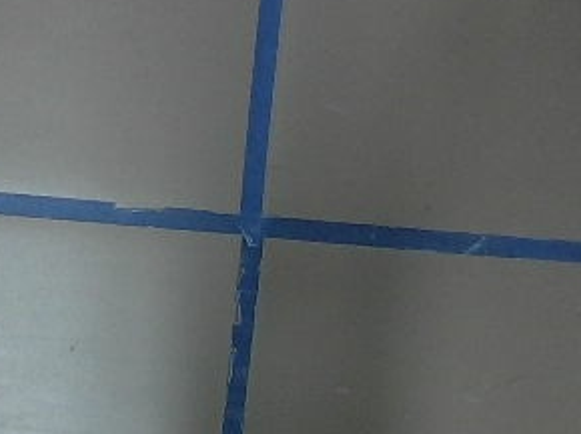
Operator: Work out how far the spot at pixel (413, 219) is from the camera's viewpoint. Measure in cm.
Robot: Roughly 43.7 centimeters
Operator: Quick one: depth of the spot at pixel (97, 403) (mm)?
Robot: Roughly 421 millimeters
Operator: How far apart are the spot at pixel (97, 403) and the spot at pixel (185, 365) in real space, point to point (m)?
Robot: Roughly 0.045 meters
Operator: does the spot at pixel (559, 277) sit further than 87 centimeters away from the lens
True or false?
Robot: False
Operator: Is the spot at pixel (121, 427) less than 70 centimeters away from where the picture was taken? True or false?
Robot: True
